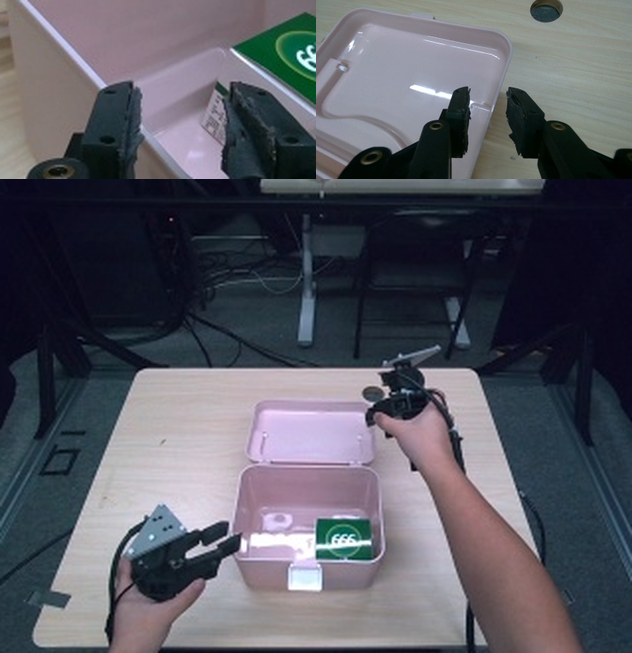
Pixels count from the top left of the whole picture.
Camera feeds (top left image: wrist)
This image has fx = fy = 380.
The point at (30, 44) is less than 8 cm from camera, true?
no

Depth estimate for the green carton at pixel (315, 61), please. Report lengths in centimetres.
23.1 cm

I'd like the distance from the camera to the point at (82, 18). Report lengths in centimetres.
22.2 cm

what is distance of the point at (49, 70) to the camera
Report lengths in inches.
6.0 in

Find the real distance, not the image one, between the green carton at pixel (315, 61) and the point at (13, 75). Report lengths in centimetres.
21.6 cm

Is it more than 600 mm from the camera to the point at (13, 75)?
no

